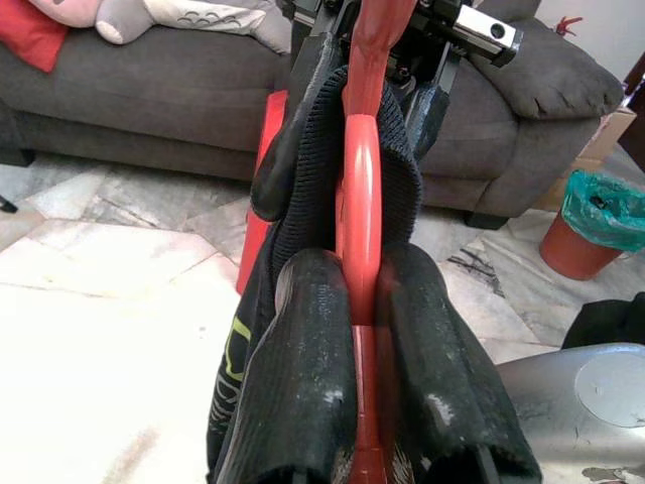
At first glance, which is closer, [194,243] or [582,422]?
[582,422]

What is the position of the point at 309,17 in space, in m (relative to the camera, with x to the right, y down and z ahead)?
(-0.007, -0.099, 0.180)

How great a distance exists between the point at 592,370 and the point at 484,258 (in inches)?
45.51

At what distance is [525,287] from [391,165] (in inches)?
53.28

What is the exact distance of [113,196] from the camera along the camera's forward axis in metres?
1.22

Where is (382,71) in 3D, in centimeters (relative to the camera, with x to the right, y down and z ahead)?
(1.2, -3.7, 8.8)

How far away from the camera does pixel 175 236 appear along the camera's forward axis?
1.15 meters

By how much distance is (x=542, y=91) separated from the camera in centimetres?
110.1

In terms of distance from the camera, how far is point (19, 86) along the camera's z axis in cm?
101.1

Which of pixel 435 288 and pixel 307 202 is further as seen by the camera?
pixel 307 202

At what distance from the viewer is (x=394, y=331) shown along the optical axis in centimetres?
6.6

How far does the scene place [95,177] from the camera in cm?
125.8

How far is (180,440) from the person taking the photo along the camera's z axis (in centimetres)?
80.1

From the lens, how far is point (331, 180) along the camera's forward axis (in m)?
0.12

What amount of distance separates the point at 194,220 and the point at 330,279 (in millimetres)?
1203

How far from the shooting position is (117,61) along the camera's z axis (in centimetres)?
98.1

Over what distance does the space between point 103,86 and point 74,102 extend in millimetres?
104

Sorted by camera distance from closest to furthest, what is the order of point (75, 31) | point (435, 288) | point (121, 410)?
point (435, 288), point (121, 410), point (75, 31)

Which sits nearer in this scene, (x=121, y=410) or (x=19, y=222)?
(x=121, y=410)

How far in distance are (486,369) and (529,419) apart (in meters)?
0.25

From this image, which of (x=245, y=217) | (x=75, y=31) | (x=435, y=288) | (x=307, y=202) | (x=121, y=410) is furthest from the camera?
(x=245, y=217)

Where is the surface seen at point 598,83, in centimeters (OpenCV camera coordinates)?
(74.3, -42.9, 110.0)

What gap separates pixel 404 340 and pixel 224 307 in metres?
1.01
